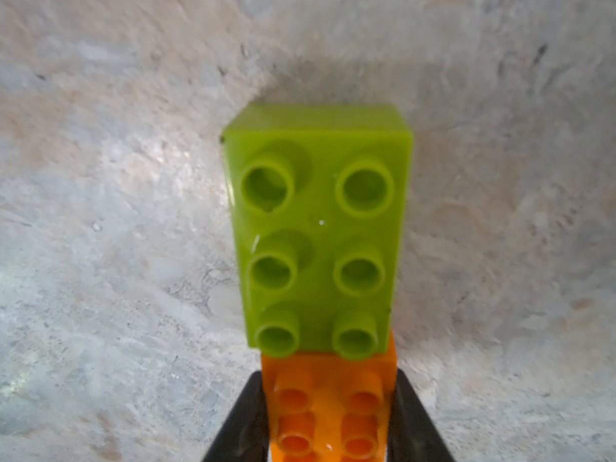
**How far away is the orange brick located at 328,395 from the hand's fingertips in cm? Answer in JSON.**
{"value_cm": 1.8}

**I need to line up with the joined block located at 321,235. How far sideways in cm? Answer in JSON. Positive means right.**
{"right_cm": -0.1}

**I'd like to know the vertical offset, gripper frame, from my fingers' line to the joined block located at 321,235. [cm] Answer in JSON. Positive means up.**
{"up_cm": 5.3}

